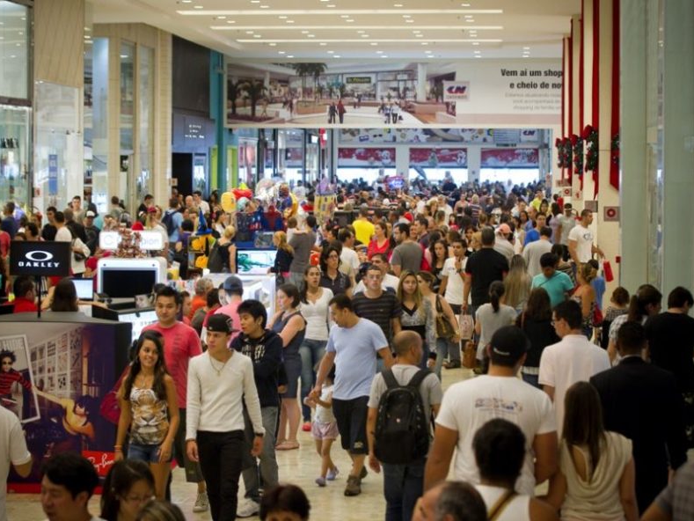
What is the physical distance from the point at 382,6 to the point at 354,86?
13.0 meters

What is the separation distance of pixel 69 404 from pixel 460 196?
33742mm

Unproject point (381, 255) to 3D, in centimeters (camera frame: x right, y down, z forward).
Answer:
(29, -4, 1128)

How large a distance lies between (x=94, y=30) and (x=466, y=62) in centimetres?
1276

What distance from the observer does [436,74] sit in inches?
1550

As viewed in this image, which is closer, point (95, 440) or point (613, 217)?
point (95, 440)

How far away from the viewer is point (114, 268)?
1312 cm

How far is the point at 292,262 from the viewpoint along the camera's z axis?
1689 cm

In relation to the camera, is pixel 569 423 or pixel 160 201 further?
pixel 160 201

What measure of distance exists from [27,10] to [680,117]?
15.1 metres

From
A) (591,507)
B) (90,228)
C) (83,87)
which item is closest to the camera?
(591,507)

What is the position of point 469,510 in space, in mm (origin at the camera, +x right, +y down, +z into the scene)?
(360, 737, 3905)

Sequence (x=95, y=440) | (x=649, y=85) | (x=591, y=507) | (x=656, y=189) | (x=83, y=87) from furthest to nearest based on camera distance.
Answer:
1. (x=83, y=87)
2. (x=649, y=85)
3. (x=656, y=189)
4. (x=95, y=440)
5. (x=591, y=507)

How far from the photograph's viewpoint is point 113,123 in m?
30.6

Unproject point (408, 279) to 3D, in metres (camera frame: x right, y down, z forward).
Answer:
(0.50, 0.15, 10.79)

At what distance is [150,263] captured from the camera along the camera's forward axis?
12923 mm

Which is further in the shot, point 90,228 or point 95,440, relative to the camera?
point 90,228

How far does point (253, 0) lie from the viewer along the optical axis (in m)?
25.8

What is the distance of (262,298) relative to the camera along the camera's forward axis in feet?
46.0

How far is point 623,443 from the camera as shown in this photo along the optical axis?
566 centimetres

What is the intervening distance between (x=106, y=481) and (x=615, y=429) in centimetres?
258

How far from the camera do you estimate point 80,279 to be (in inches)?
500

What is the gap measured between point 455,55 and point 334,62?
363 centimetres
